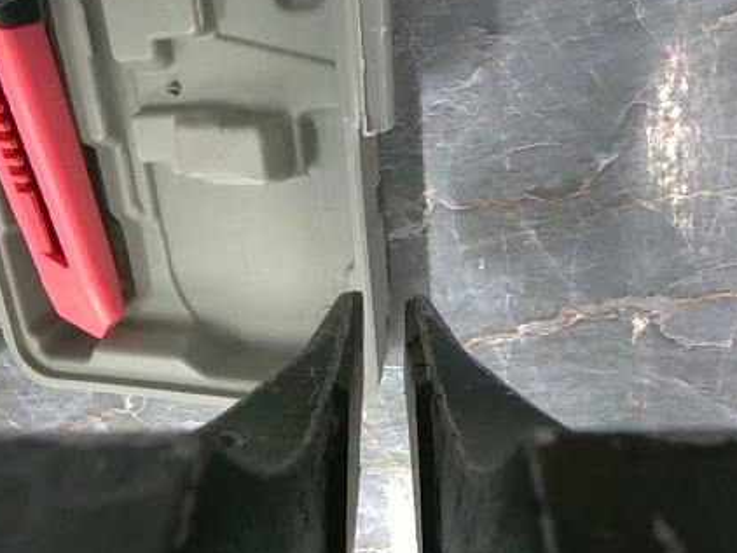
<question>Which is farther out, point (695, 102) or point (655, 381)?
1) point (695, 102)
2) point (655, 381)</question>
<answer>2</answer>
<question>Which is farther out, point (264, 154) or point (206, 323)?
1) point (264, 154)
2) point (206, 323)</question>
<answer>2</answer>
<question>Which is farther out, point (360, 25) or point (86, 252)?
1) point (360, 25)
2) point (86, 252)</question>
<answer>2</answer>
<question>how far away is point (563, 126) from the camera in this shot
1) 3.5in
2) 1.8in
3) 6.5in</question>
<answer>3</answer>
